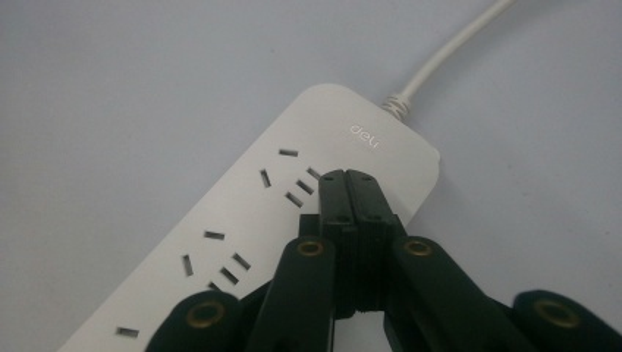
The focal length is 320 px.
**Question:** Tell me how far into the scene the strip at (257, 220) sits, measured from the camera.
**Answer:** 12.0 cm

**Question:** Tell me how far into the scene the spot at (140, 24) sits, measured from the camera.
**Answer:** 19.2 cm

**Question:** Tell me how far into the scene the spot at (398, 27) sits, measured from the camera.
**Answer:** 18.7 cm

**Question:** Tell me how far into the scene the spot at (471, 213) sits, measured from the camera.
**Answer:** 15.1 cm

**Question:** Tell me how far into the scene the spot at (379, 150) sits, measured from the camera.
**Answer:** 12.8 cm

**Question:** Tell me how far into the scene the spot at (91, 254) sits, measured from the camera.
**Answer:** 14.8 cm

